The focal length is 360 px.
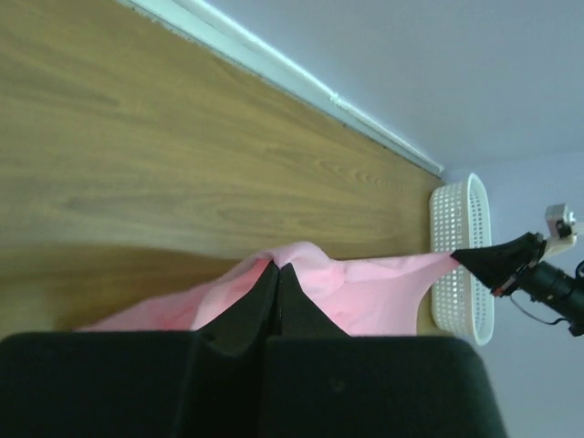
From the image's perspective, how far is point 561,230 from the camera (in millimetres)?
489

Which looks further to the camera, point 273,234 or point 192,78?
point 273,234

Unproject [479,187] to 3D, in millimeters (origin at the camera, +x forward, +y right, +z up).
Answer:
(835, 435, 86)

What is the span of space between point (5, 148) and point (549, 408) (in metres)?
1.03

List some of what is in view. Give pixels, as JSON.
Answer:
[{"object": "cloth", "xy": [365, 297]}]

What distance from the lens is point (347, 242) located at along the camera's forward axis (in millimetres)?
483

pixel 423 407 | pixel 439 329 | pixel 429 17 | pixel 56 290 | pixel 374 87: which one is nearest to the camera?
pixel 423 407

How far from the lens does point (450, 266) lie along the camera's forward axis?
615 mm

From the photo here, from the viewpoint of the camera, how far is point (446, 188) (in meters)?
0.76

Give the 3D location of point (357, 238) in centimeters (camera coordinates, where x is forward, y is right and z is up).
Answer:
(50.6, 8.8, -2.0)

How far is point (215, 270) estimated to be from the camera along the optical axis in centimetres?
29.8

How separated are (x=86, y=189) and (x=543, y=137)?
2.631ft

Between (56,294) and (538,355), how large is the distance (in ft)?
3.10

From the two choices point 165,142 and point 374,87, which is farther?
point 374,87

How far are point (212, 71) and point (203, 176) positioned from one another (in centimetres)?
9.3

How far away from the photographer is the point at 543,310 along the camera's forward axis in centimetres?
80.1

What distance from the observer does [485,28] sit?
0.35 m

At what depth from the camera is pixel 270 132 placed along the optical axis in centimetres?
36.6
